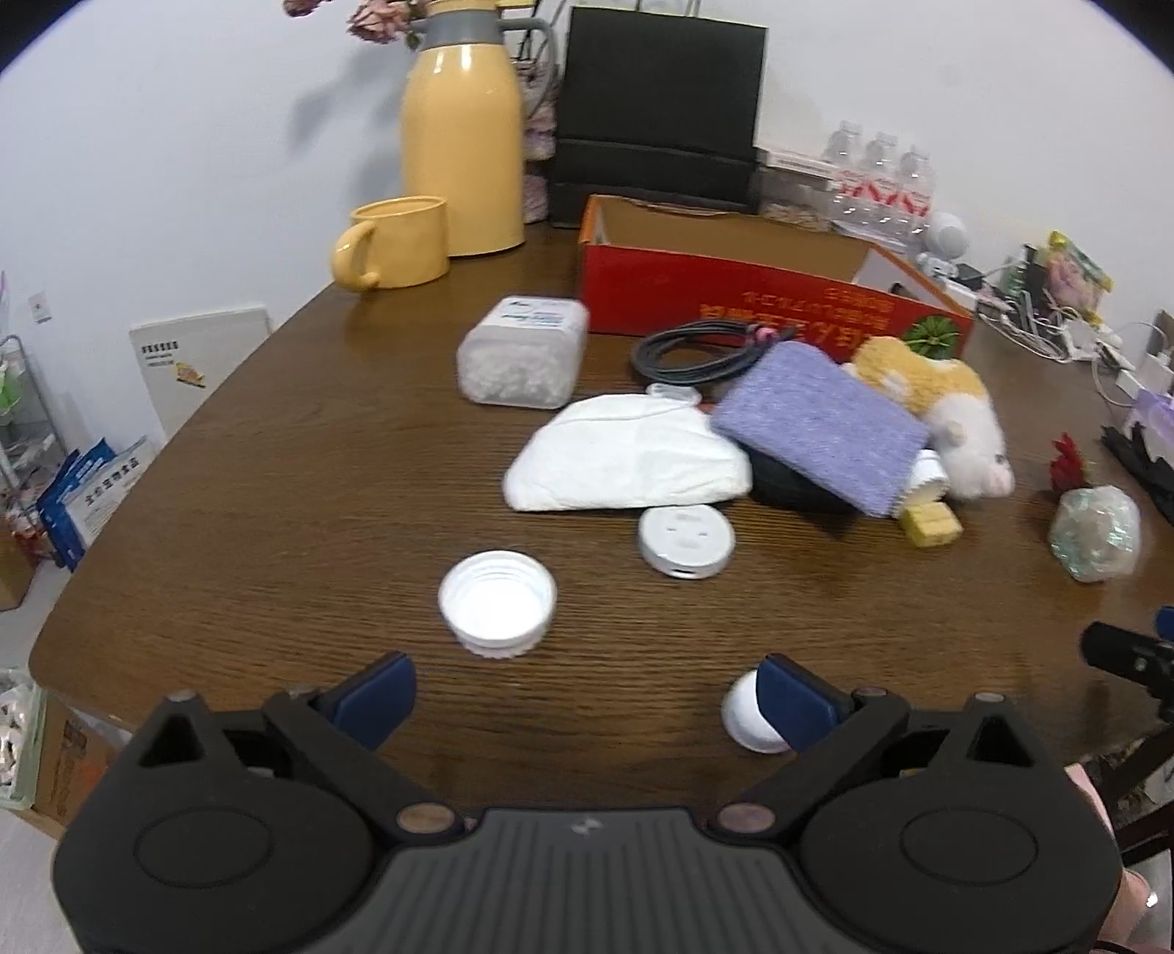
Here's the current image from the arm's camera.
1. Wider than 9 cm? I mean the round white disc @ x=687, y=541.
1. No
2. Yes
1
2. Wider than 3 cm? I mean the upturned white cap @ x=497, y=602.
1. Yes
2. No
1
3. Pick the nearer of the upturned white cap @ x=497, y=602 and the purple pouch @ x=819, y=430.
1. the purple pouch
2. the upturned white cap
2
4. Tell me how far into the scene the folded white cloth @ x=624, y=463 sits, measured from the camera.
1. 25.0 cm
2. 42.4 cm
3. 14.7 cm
1
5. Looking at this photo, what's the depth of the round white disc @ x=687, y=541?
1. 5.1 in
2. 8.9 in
2
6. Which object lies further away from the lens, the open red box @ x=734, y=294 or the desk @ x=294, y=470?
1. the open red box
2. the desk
1
